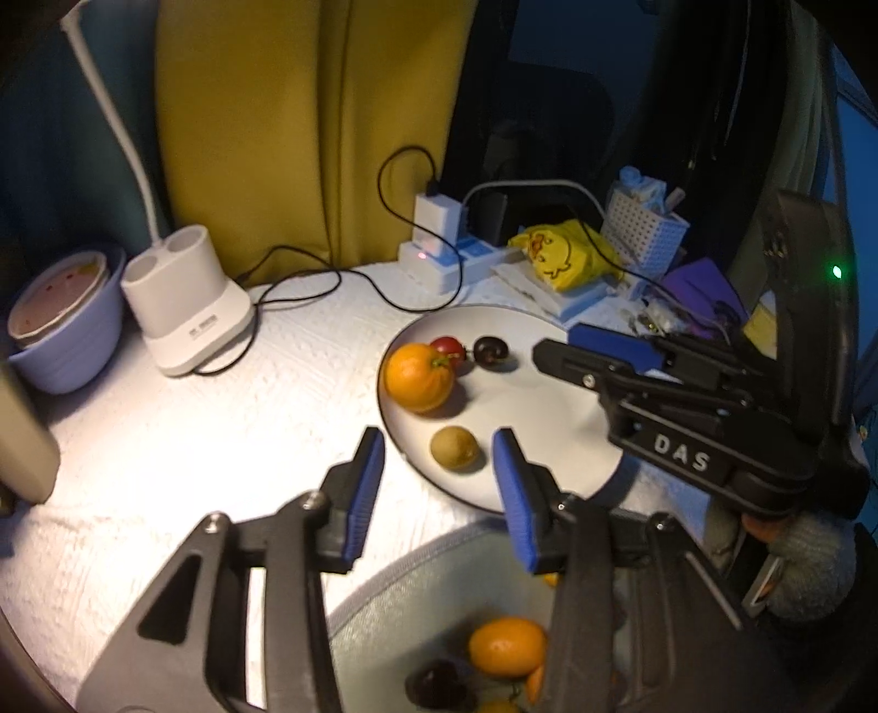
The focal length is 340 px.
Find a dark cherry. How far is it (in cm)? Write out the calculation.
Pixel: (489, 350)
Edge pixels: (473, 355), (507, 345)
Span in pixels = √((507 - 473)² + (355 - 345)²) = 35 px
Physical span ≈ 2.7 cm
Distance from the camera = focal length · physical span / span in pixels = 340 · 2.7 / 35 = 26.2 cm
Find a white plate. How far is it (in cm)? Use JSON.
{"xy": [559, 424], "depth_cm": 23.3}
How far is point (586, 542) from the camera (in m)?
0.061
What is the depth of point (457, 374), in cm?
25.4
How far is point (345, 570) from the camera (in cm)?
6.5
